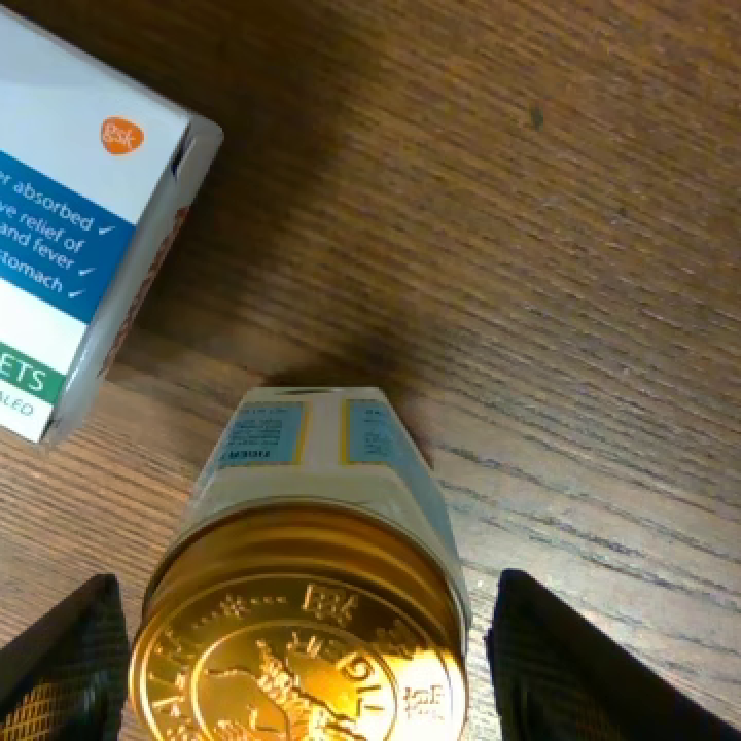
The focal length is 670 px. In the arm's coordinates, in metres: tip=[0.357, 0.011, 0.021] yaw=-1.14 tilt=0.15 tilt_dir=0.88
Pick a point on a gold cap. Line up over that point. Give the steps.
Gold cap: pixel (301, 639)
Going straight down, the gripper lands at: (308, 608)
Error right in the image: about 0.000 m
Error up in the image: about 0.013 m, ignoring height (the point only appears below the landing spot because of the viewpoint)
Image right, in the arm's axes = (cos(yaw), sin(yaw)) = (cos(-1.14), sin(-1.14)) = (0.418, -0.909)
Image up, in the arm's axes = (-sin(yaw), cos(yaw)) = (0.909, 0.418)
Move = error right * image right + error up * image up = 0.000 * (0.418, -0.909) + 0.013 * (0.909, 0.418) = (0.012, 0.005) m
New position = tip + move = (0.357, 0.011) + (0.012, 0.005) = (0.369, 0.016) m
Length of the move = sqrt(0.012^2 + 0.005^2) = 0.013 m
Lined up already (within 0.02 m)? 0.013 < 0.02, so yes
